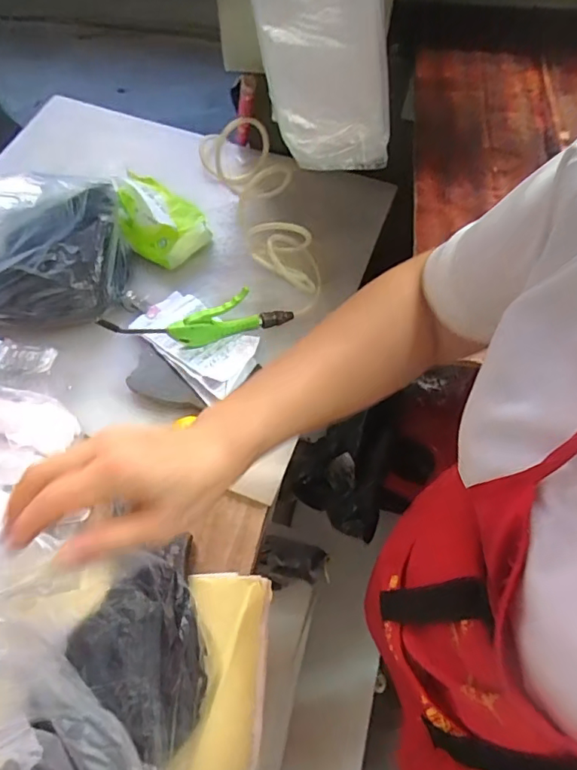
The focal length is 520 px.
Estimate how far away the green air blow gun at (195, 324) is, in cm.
70.9
